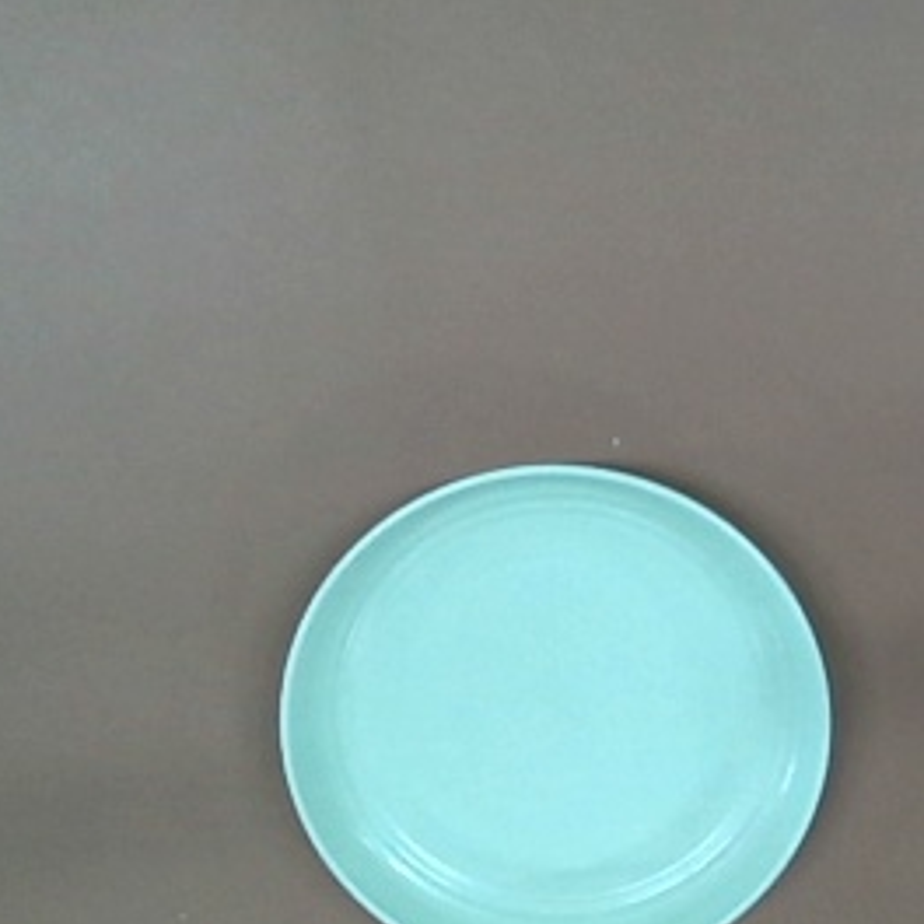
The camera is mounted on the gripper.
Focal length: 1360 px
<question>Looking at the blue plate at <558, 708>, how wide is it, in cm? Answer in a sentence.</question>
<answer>In reality, the blue plate at <558, 708> is 19.5 cm wide.</answer>
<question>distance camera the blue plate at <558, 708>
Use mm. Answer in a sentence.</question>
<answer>In camera coordinates, the blue plate at <558, 708> has a depth of 502 mm.</answer>
